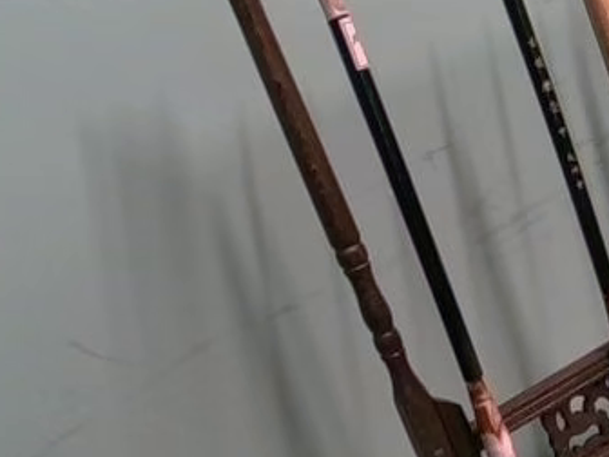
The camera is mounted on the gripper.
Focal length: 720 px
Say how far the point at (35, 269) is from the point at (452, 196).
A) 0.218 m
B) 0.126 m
A)
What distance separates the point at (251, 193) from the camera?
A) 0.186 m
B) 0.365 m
B)
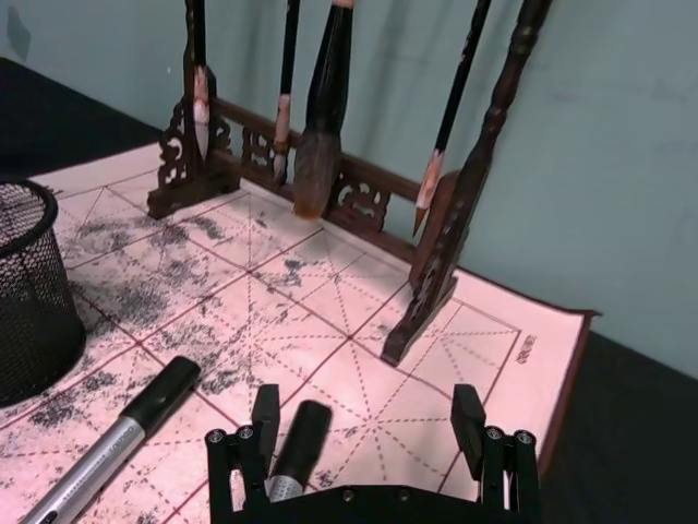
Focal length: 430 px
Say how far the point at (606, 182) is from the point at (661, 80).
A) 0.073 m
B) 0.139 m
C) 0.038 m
A)
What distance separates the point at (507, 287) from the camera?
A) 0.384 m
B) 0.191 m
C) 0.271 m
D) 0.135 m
A)
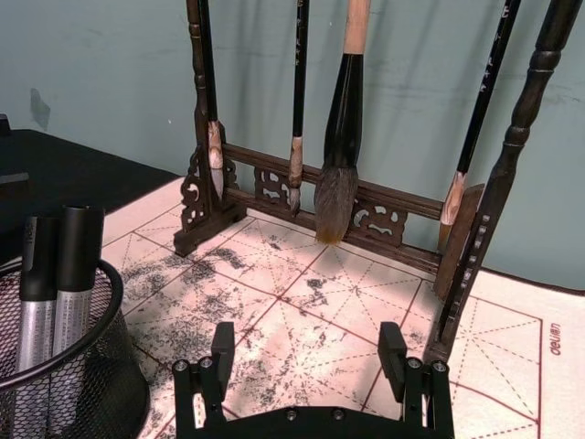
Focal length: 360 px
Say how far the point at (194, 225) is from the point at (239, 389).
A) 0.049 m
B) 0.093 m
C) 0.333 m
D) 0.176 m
D)
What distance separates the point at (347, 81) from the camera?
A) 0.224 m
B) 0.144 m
A)
